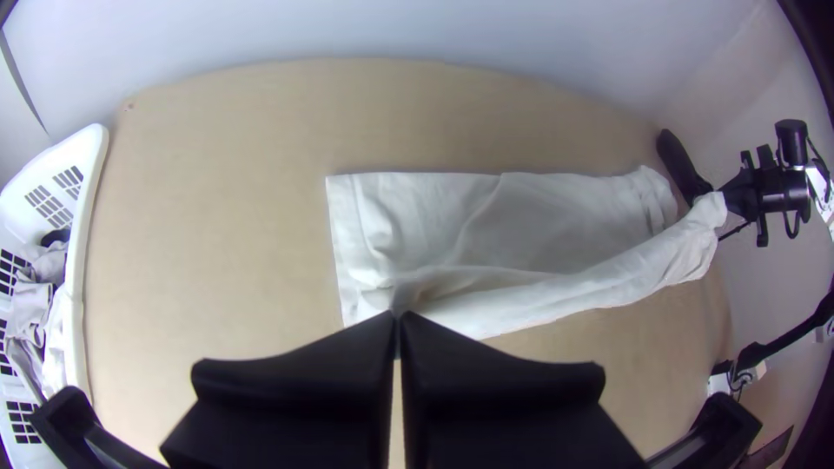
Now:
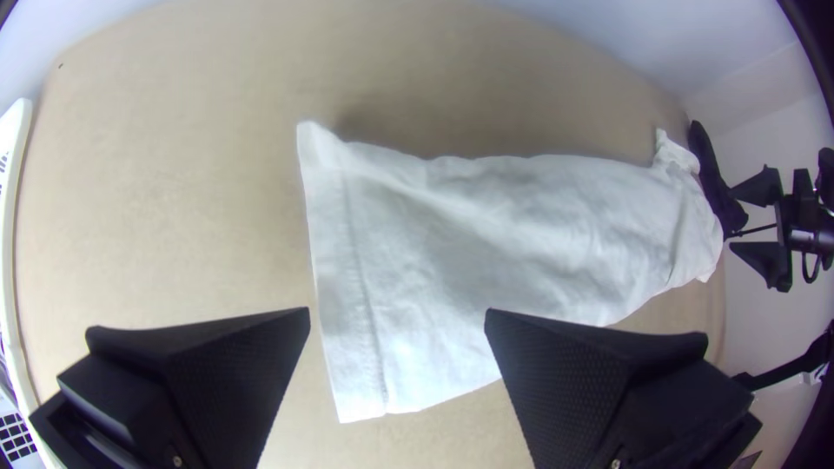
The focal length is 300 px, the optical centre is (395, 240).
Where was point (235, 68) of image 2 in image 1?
[277, 122]
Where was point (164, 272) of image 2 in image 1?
[231, 240]
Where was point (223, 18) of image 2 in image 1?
[264, 88]
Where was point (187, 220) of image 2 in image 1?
[250, 209]
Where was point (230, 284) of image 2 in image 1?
[277, 246]
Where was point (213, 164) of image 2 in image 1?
[267, 178]
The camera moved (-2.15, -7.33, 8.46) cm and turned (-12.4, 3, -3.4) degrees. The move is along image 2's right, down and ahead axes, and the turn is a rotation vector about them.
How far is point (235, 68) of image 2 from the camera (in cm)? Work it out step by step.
Match in image 1: (277, 122)
Lens distortion: too large to triangulate
Depth ≈ 15.4 cm
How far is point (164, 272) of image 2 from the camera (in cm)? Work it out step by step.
Match in image 1: (231, 240)
Lens distortion: too large to triangulate
Depth ≈ 12.7 cm
